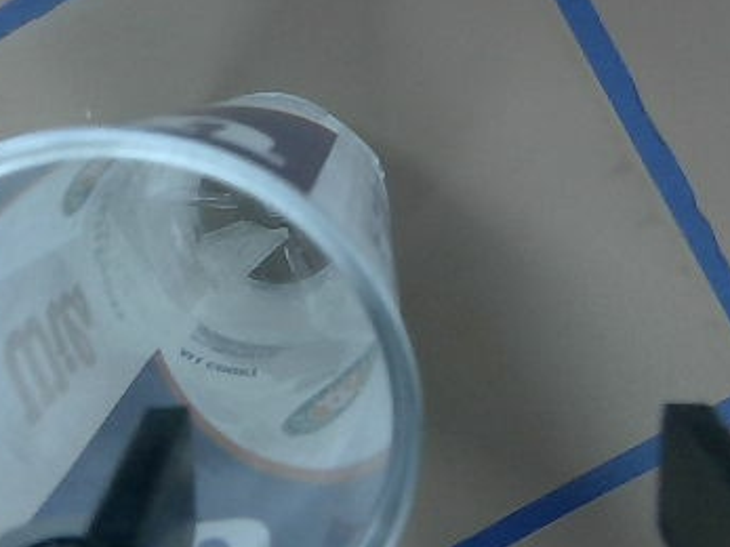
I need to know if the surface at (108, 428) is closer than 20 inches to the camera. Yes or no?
yes
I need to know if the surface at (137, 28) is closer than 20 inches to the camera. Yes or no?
yes
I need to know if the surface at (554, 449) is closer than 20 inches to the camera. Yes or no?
yes
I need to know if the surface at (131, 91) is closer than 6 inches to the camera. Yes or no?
no
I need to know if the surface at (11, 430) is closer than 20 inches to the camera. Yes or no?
yes
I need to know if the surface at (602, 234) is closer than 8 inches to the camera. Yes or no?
no
